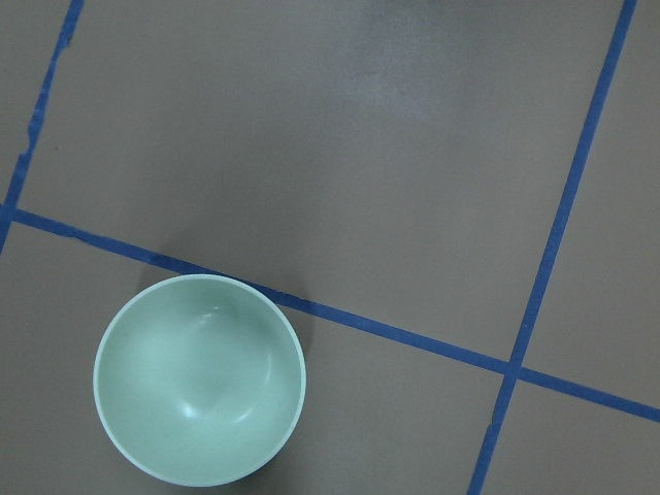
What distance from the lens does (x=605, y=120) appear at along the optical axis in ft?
1.208

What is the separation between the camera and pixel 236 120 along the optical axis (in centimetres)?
36.2

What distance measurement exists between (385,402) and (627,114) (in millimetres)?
291

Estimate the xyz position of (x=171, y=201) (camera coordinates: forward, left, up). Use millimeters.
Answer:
(361, 121, 34)

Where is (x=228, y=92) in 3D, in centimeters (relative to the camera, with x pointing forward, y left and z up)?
(36.2, 7.8, 11.7)

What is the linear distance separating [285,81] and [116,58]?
0.423ft

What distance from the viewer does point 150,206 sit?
14.18 inches

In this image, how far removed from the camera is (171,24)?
0.362 m

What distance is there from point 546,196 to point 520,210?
0.075 ft

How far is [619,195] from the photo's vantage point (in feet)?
1.207

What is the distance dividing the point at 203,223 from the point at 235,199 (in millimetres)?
30

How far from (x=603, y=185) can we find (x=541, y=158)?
2.07 inches

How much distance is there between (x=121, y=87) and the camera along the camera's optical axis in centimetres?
36.0

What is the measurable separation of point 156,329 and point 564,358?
30.5 centimetres

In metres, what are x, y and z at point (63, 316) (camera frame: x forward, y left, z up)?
(0.358, 0.201, -0.053)

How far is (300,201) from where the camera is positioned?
1.189ft

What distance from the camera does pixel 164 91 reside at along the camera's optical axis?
36.1 centimetres

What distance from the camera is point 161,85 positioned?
0.361 m
